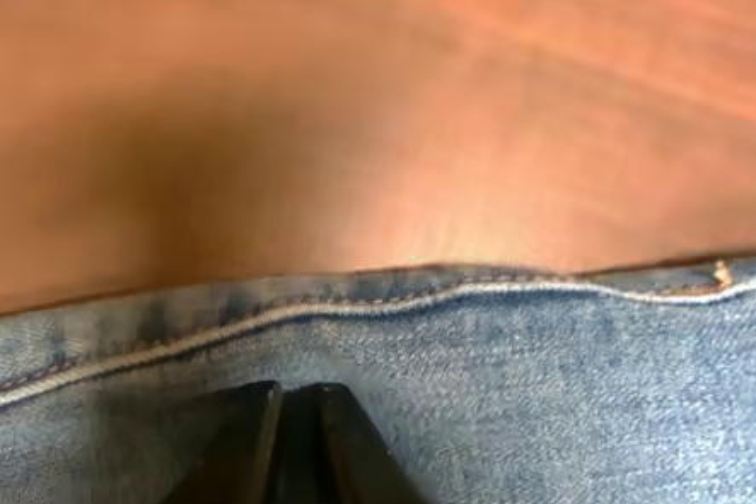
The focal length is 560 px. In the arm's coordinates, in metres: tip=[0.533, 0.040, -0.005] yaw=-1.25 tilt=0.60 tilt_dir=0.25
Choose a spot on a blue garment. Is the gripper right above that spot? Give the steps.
Blue garment: pixel (632, 393)
Where the gripper would land: (296, 401)
Offset right in the image ≈ 0.062 m
Offset up in the image ≈ 0.002 m
Image right, in the arm's axes = (cos(yaw), sin(yaw)) = (cos(-1.25), sin(-1.25)) = (0.315, -0.949)
Image up, in the arm's axes = (-sin(yaw), cos(yaw)) = (0.949, 0.315)
Move = offset right · image right + offset up · image up = 0.062 · (0.315, -0.949) + 0.002 · (0.949, 0.315) = (0.021, -0.058) m
New position = tip + move = (0.533, 0.040) + (0.021, -0.058) = (0.554, -0.018) m
Length of the move = √(0.021² + (-0.058)²) = 0.062 m
Lined up (within 0.02 m)? 0.062 ≥ 0.02, so no
